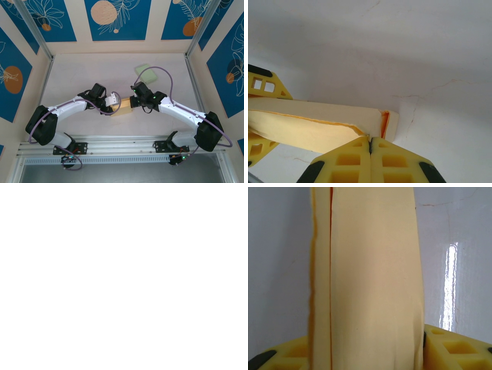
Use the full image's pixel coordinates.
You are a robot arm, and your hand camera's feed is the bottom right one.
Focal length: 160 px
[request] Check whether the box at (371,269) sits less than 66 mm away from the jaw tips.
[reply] yes
